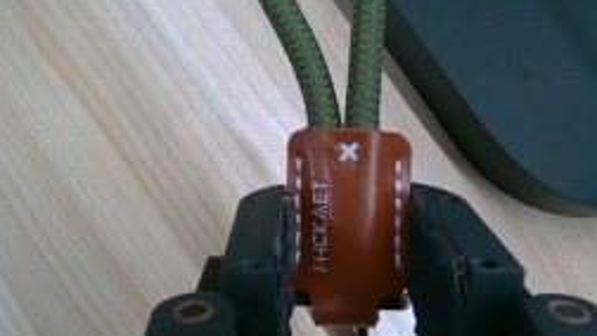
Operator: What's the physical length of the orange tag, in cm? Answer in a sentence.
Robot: It measures roughly 4 cm.
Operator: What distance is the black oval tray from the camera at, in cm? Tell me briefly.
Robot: Maybe 25 cm.
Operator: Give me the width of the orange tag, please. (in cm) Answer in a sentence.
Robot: It's about 2 cm across.
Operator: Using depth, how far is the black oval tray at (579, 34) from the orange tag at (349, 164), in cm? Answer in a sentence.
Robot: I get 22 cm.
